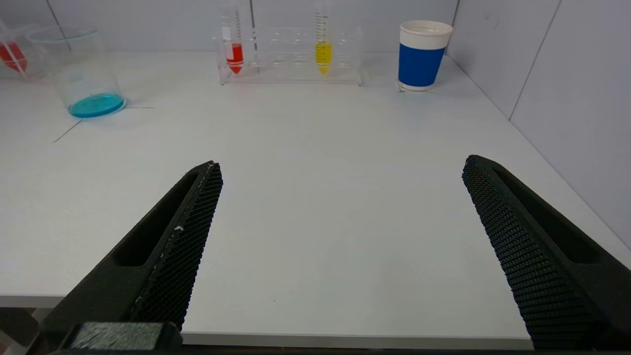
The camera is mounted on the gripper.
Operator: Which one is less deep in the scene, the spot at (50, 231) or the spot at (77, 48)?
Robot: the spot at (50, 231)
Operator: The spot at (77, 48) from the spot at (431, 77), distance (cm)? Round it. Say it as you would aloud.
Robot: forty-nine centimetres
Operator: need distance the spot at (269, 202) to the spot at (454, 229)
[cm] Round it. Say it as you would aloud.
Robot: seventeen centimetres
